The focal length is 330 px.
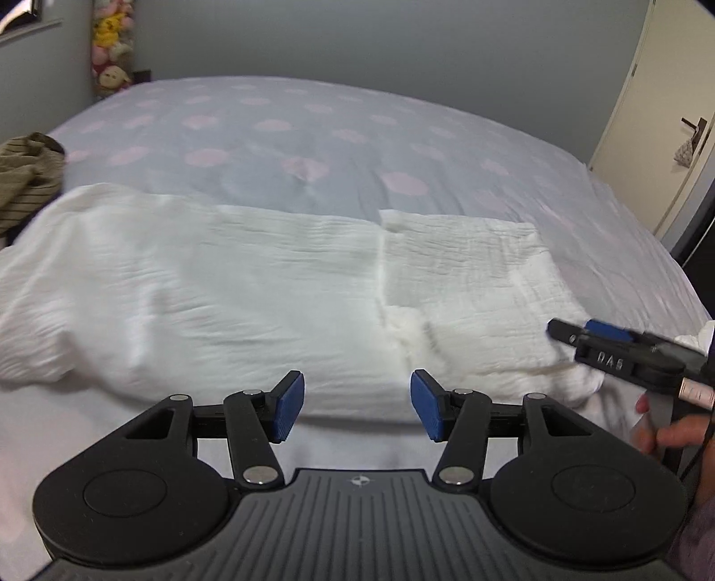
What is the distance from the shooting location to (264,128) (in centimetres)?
50.7

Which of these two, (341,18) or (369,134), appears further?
(341,18)

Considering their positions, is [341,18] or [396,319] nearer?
[396,319]

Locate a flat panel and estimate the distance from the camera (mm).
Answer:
[465, 264], 330 mm

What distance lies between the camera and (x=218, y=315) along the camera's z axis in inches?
7.60

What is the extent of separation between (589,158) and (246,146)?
7.426ft

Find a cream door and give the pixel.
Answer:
[662,112]

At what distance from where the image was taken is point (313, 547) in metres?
0.043

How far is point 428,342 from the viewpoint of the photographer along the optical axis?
250 millimetres

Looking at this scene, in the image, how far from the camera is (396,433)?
0.206 meters

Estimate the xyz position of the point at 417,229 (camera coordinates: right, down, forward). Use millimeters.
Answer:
(57, -69, 323)

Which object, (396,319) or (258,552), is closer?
(258,552)

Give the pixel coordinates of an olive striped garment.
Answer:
[27, 174]

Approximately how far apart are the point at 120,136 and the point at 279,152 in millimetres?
327

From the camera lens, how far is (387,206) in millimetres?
392

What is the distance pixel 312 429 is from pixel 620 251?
634mm

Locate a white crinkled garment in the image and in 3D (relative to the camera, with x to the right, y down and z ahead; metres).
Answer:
(224,291), at (-0.092, -0.005, 0.213)

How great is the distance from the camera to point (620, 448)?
55mm

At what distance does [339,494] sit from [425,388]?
61mm

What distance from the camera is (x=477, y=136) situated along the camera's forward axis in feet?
2.413

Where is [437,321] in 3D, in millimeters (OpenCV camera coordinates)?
(66, 19, 277)
